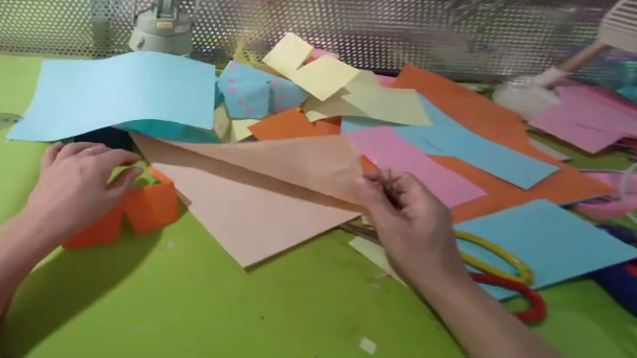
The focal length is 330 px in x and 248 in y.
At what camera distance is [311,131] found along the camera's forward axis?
522mm

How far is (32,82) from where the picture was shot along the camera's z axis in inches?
15.52

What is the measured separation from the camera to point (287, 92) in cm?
50.3

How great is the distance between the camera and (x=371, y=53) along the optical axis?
0.863 meters

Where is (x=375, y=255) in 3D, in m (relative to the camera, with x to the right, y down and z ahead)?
(0.047, 0.100, 0.436)

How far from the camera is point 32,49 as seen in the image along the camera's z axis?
45.3 cm

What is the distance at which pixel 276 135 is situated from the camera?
1.636 feet

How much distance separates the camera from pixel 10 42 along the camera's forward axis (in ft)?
1.461

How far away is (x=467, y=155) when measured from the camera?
61.8cm

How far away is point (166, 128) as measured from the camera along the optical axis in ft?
1.275

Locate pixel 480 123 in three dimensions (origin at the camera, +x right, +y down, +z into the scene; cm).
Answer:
(22.4, -12.1, 68.4)

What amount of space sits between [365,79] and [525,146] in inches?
9.81

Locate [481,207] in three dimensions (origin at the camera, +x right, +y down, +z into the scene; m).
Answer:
(0.168, 0.036, 0.549)

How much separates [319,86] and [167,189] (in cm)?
27.9

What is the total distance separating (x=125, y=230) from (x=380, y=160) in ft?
1.186

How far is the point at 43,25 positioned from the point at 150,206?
689mm

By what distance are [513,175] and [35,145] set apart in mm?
632

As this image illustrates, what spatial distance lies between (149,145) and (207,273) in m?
0.203
